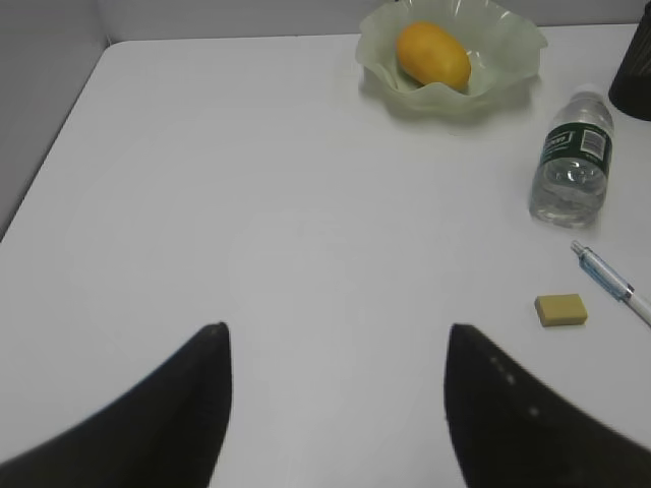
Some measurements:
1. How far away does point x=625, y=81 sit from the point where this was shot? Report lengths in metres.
0.547
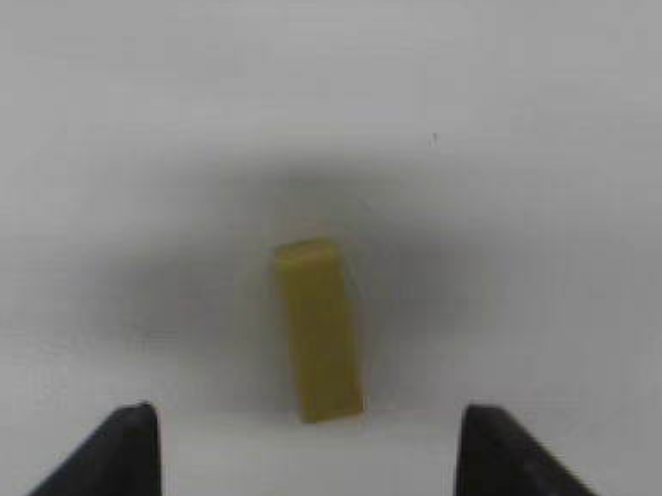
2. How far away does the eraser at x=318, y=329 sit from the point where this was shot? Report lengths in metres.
0.163
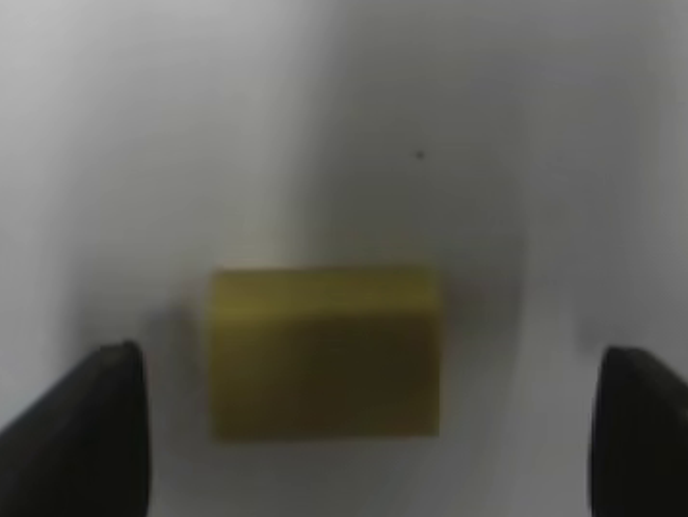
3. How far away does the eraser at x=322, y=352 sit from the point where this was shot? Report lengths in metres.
0.127
